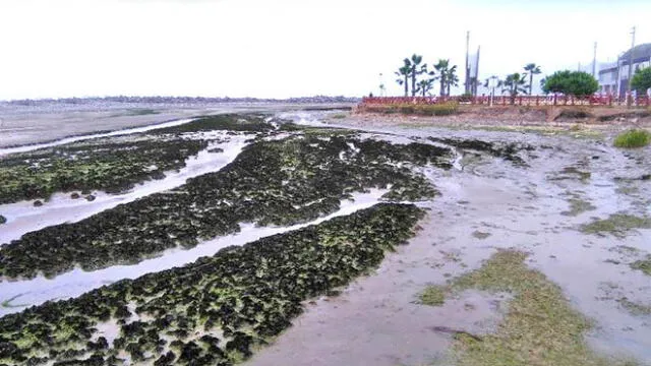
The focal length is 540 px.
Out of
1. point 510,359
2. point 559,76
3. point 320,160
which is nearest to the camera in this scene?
point 510,359

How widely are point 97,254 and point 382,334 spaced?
26.5 feet

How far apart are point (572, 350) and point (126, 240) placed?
1124cm

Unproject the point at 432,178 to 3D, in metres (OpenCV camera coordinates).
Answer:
(5.00, -0.21, 24.94)

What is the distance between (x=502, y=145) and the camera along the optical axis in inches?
1425

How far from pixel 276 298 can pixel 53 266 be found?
5.89 m

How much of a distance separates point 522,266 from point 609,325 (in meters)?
3.28

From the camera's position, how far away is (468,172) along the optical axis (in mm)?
26578

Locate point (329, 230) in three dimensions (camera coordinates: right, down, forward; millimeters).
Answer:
(103, 1367, 15477)

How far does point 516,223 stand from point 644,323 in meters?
7.41

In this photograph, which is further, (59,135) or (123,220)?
(59,135)

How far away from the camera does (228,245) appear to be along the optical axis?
14.7 m

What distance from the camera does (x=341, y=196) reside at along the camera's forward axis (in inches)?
807

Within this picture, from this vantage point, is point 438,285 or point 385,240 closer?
point 438,285

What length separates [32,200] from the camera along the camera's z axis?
19375mm

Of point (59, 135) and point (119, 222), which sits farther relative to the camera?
point (59, 135)

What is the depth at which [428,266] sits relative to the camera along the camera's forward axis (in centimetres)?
1297

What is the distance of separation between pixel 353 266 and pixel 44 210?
1170cm

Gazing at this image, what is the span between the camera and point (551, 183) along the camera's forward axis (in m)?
23.3

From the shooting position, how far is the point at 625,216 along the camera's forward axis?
17.2m

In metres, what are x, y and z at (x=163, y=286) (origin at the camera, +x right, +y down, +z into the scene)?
(-3.45, 2.20, 11.40)

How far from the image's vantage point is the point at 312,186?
21.8 meters

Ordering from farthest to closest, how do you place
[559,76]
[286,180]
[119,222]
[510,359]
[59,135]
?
[559,76] > [59,135] > [286,180] > [119,222] > [510,359]
